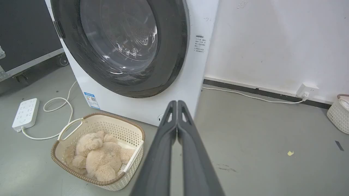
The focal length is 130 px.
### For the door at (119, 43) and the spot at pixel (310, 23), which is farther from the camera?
the spot at pixel (310, 23)

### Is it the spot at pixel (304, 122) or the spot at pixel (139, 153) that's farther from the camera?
the spot at pixel (304, 122)

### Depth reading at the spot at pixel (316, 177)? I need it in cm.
54.9 cm

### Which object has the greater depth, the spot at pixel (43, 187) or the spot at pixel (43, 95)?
the spot at pixel (43, 95)

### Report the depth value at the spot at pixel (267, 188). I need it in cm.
51.8 cm

